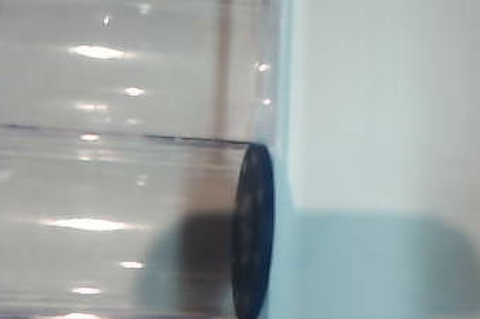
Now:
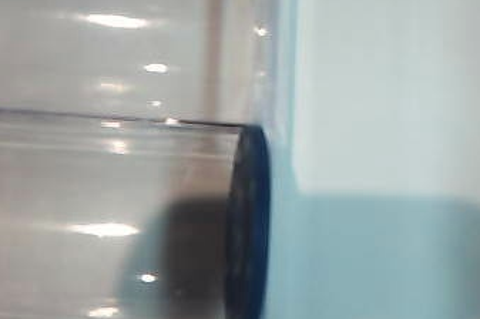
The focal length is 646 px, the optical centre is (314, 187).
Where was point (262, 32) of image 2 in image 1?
[264, 67]
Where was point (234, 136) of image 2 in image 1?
[240, 151]
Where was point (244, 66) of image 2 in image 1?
[246, 93]
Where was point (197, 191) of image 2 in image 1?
[208, 197]
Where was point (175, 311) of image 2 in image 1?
[189, 295]
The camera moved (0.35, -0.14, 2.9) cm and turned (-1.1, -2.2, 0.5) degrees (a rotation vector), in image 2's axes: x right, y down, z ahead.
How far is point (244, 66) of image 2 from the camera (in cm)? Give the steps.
In image 1: (246, 93)
Lens distortion: small
Without the rotation = (246, 93) rotated by (1.1, 2.2, -0.5) degrees = (270, 81)
Parallax in x = 270 - 244 = 26 px
Pixels from centre = 270 - 314 = -44 px
Depth = (focal length * move right - pixels from centre * move ahead) / parallax = (646 * 0.35 - (-44) * 2.9) / 26 = (226.1 - (-127.6)) / 26 = 353.7 / 26 = 13.6 cm
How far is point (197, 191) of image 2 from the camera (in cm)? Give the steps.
In image 1: (208, 197)
Lens distortion: small
Without the rotation = (208, 197) rotated by (1.1, 2.2, -0.5) degrees = (233, 185)
Parallax in x = 233 - 197 = 36 px
Pixels from centre = 233 - 314 = -81 px
Depth = (focal length * move right - pixels from centre * move ahead) / parallax = (646 * 0.35 - (-81) * 2.9) / 36 = (226.1 - (-234.9)) / 36 = 461 / 36 = 12.8 cm
